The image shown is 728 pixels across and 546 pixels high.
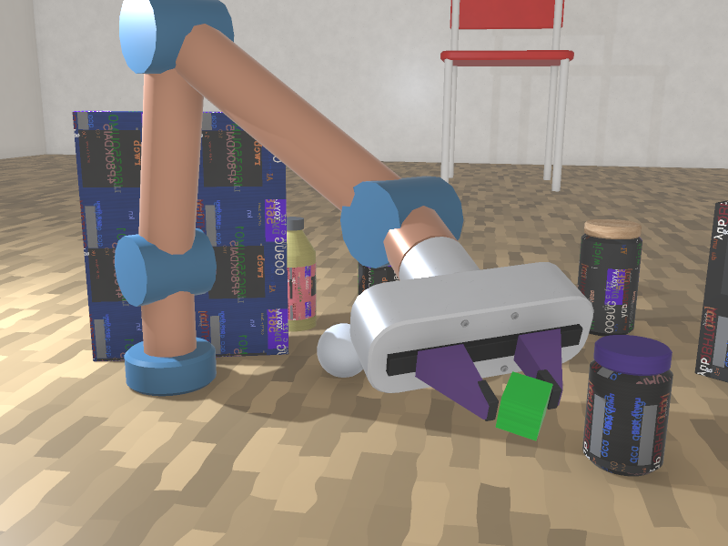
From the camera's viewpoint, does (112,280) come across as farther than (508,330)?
Yes

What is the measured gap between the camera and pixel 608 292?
87.9cm

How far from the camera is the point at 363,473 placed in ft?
1.834

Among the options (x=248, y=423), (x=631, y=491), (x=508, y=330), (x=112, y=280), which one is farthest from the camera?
(x=112, y=280)

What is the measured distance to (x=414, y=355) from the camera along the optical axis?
17.24 inches

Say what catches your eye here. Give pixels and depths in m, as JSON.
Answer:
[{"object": "ball", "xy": [338, 352], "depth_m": 0.726}, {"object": "cube", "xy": [523, 405], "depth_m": 0.399}, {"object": "jar", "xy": [611, 273], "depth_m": 0.874}]

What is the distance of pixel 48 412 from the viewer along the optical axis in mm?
664

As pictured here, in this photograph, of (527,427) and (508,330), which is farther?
(508,330)

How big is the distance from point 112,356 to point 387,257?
39.7cm

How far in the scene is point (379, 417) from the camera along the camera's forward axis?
66.0 centimetres

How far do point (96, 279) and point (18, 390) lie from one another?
13.8 cm

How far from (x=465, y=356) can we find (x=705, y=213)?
176.3 centimetres

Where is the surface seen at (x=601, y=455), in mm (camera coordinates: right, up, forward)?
(187, -143, 560)

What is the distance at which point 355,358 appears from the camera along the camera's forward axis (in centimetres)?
72.9

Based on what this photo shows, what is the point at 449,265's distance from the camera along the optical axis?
1.601 feet

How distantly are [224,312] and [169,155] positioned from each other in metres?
0.217

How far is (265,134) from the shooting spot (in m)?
0.594

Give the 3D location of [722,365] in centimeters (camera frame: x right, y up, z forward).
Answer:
(37.8, -9.7, 75.1)
